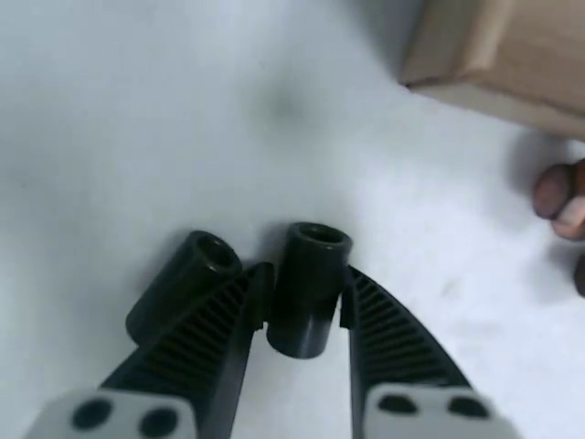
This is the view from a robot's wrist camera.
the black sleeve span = 3.7 cm
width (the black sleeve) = 1.7 cm
